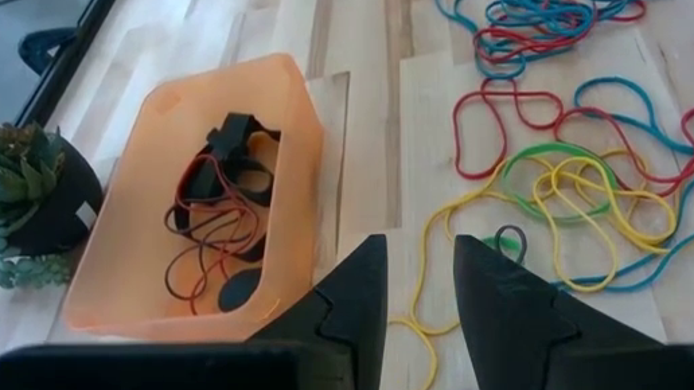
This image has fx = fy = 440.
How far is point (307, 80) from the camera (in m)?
0.39
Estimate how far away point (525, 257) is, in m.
0.25
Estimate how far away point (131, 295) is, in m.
0.28
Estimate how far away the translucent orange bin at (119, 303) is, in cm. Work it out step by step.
Actual size ≈ 13.6 cm
Edge pixels: (109, 188), (316, 206)
Apparent size = sqrt((316 - 109)^2 + (206 - 188)^2) = 208 px
Distance = focal length * actual size / apparent size = 440 * 13.6 / 208 = 28.8 cm
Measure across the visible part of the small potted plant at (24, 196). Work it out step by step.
Actual size ≈ 11.7 cm
Edge pixels: (24, 127), (24, 285)
Apparent size = 285 - 127 = 158 px
